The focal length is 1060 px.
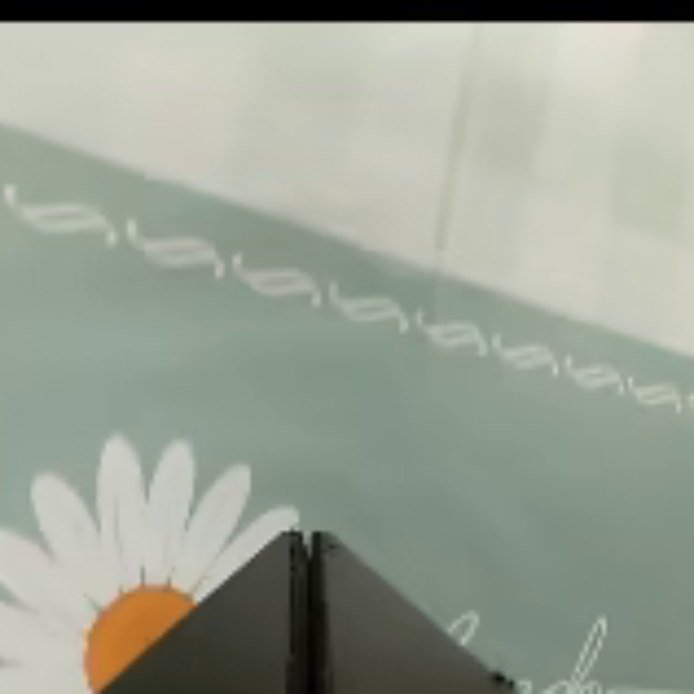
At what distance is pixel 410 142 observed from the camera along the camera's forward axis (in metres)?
0.353

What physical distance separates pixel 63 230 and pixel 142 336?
0.036m

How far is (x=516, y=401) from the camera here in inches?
14.82

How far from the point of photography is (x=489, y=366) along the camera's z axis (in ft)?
1.215

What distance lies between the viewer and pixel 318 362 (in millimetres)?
332

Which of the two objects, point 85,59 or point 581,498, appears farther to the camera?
point 581,498

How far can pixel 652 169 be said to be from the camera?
41.5 cm

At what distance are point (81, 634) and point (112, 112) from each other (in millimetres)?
146

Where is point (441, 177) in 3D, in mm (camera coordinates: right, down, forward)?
(32, -57, 360)

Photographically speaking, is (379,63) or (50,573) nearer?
(50,573)

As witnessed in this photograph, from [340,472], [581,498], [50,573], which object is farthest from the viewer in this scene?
[581,498]

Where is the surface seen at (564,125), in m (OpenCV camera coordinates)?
(0.079, -0.081, 0.391)

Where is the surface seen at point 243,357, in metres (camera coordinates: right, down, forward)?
(-0.031, 0.003, 0.318)

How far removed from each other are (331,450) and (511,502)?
0.079 m

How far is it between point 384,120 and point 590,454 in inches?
5.78

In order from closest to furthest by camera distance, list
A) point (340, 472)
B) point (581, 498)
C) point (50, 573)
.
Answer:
1. point (50, 573)
2. point (340, 472)
3. point (581, 498)

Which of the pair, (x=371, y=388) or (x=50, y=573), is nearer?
(x=50, y=573)

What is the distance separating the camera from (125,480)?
0.970 feet

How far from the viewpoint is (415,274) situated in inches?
13.91

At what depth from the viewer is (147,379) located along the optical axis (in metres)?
0.301

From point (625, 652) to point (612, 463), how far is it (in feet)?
0.242

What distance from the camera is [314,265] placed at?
332 mm

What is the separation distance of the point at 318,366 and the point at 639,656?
0.605 feet
